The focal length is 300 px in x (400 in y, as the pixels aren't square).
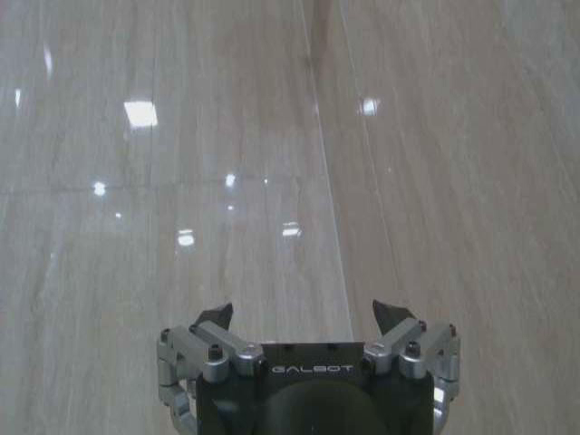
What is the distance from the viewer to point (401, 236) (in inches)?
16.85

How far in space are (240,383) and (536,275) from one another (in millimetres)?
251

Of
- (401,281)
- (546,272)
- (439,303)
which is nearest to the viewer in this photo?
(546,272)

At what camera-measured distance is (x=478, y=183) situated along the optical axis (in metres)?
0.286

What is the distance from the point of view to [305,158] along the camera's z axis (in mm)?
795

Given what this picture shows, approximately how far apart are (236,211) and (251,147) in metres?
0.153

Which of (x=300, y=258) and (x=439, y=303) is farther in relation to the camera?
(x=300, y=258)

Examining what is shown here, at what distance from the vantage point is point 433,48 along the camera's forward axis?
344 mm

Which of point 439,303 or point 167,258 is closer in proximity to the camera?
point 439,303

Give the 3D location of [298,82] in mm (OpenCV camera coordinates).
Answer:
(21, -330, 896)

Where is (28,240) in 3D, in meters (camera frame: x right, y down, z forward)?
(-0.590, 0.027, 0.642)

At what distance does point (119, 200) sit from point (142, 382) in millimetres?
334

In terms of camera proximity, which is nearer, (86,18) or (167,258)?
(167,258)

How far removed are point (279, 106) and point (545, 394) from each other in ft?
2.502

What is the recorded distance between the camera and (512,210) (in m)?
0.251

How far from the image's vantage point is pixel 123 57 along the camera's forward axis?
2.732ft

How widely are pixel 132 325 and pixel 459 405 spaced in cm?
59.7

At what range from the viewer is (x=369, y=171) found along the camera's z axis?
52.6 cm

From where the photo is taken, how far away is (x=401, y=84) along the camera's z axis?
41.4 cm

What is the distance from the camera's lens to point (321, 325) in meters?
0.641

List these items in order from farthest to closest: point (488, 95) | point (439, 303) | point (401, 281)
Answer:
point (401, 281) → point (439, 303) → point (488, 95)

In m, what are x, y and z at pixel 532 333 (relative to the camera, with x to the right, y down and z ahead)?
(0.201, 0.068, 0.238)

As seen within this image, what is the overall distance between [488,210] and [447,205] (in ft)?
0.185
